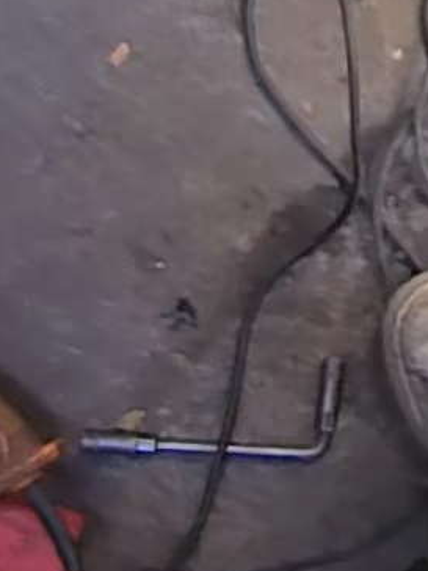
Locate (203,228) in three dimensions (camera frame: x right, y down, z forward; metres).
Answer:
(-0.007, -0.039, 0.675)

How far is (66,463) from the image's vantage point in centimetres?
68.8

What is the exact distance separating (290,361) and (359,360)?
46 mm

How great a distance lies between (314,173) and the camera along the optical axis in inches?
26.47

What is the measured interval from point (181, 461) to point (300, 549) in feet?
0.326

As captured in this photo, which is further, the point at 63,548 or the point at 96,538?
the point at 96,538

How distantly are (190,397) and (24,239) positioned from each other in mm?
153

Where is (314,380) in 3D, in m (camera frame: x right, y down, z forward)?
(0.066, 0.062, 0.678)

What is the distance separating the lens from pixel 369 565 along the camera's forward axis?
69.0 cm

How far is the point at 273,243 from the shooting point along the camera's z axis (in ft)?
2.214

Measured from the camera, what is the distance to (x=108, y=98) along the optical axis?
66.7 centimetres

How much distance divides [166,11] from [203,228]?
14.6 centimetres

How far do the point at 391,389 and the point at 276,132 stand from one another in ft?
0.607

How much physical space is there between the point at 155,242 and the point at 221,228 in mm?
45

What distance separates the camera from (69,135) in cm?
66.8

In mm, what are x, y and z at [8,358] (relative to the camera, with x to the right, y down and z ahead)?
(-136, 48, 671)

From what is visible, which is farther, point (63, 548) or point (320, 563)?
point (320, 563)

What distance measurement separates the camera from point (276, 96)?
26.31 inches

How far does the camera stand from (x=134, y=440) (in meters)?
0.680

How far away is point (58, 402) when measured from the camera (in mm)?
675
